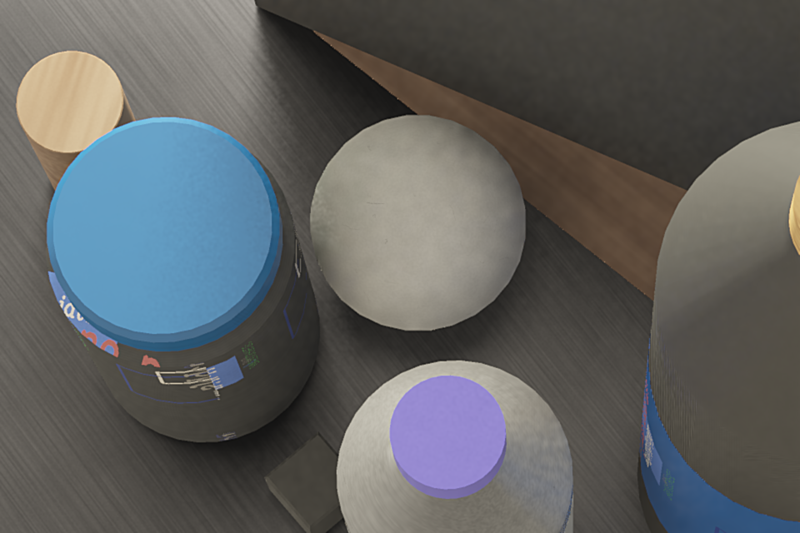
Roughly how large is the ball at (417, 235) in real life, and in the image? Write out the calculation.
Physical span ≈ 6.5 cm
Opposite edges: (417, 116), (417, 330)
Span in pixels = 330 − 116 = 214 px
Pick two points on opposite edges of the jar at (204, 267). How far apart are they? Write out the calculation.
Physical span ≈ 7.0 cm
Opposite edges: (80, 340), (292, 217)
Span in pixels = √((292 − 80)² + (340 − 217)²) = 245 px
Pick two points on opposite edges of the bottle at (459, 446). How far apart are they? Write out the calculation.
Physical span ≈ 6.2 cm
Opposite edges: (341, 446), (568, 446)
Span in pixels = 568 − 341 = 227 px
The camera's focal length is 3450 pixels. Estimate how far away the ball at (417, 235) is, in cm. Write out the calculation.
Depth = focal length × physical span ÷ span in pixels = 3450 × 6.5 ÷ 214 = 104.8 cm
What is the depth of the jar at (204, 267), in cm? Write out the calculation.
Depth = focal length × physical span ÷ span in pixels = 3450 × 7.0 ÷ 245 = 98.6 cm
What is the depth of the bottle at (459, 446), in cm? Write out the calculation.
Depth = focal length × physical span ÷ span in pixels = 3450 × 6.2 ÷ 227 = 94.2 cm
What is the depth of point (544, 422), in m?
0.937
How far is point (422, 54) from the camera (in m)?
1.087
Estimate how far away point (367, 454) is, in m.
0.928
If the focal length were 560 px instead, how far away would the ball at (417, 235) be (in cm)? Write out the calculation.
Depth = focal length × physical span ÷ span in pixels = 560 × 6.5 ÷ 214 = 17.0 cm
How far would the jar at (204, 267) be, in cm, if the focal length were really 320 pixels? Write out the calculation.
Depth = focal length × physical span ÷ span in pixels = 320 × 7.0 ÷ 245 = 9.1 cm
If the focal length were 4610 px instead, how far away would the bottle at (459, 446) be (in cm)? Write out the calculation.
Depth = focal length × physical span ÷ span in pixels = 4610 × 6.2 ÷ 227 = 125.9 cm
